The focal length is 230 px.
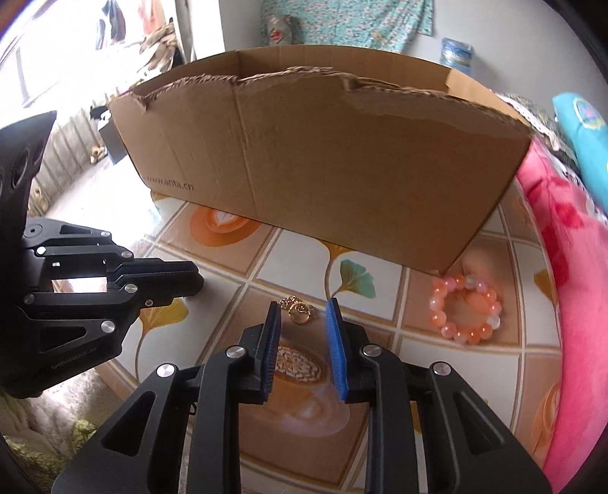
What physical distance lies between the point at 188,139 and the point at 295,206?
0.087 m

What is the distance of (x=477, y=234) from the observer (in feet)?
0.334

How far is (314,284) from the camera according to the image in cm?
14.5

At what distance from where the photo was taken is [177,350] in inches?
4.70

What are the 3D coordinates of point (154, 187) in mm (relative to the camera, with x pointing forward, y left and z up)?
(205, 155, 68)

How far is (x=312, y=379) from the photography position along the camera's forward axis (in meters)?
0.111

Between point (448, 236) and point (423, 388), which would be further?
point (448, 236)

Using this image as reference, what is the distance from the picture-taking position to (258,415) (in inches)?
3.89

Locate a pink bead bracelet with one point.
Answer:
[465, 310]

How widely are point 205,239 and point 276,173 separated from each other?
8.1 centimetres

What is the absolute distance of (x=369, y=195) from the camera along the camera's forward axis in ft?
0.380

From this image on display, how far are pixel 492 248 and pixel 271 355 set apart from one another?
0.183 metres

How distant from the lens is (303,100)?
0.284 ft

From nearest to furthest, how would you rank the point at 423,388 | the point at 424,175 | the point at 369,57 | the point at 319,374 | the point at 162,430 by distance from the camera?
the point at 162,430, the point at 423,388, the point at 424,175, the point at 319,374, the point at 369,57

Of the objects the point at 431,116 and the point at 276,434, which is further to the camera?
the point at 276,434

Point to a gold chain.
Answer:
(298, 310)

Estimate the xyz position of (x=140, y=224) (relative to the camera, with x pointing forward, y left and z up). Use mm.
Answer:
(186, 156, 26)

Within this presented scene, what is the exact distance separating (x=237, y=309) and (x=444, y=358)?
0.423 feet

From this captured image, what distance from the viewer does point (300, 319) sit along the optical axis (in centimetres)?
13.2
